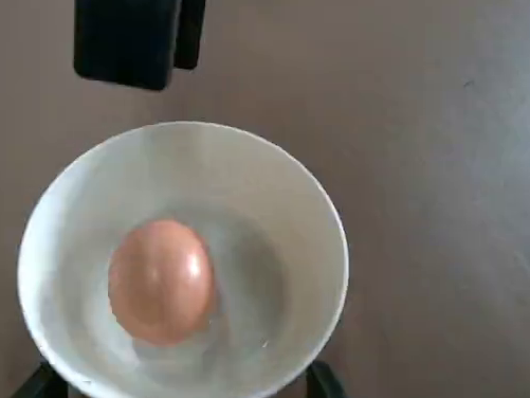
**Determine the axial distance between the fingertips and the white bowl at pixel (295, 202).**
Around 0.023 m to go.

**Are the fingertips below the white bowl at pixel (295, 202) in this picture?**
Yes.

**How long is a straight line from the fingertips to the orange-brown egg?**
That's about 0.035 m.

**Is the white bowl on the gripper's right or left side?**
Should be right.

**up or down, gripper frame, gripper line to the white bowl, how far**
A correction of 0.062 m up.

